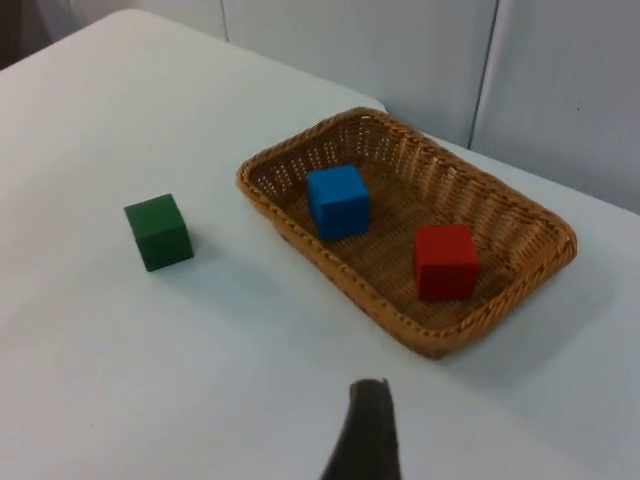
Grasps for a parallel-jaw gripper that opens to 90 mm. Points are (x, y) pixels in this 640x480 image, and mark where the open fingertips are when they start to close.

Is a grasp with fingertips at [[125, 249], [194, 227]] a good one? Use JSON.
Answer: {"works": true}

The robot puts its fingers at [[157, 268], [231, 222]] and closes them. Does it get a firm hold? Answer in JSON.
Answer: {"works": false, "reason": "slips"}

